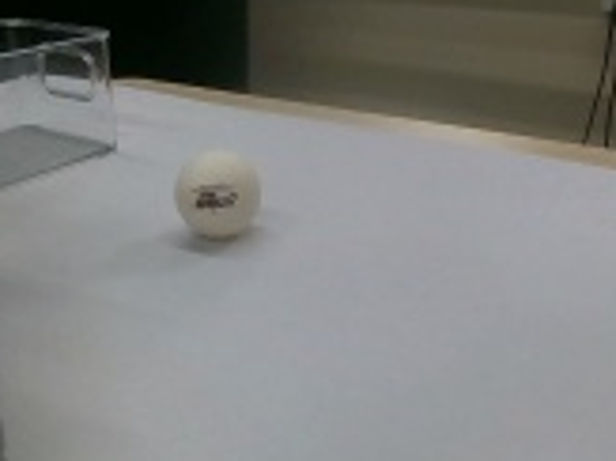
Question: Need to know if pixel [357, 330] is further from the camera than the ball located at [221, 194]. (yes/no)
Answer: No.

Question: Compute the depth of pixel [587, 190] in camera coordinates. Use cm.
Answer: 42.7

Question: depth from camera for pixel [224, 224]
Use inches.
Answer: 14.7

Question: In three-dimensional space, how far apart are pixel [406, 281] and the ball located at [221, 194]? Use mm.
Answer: 91

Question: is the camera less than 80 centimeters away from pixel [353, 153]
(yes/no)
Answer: Yes.

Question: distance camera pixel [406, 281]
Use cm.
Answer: 34.2

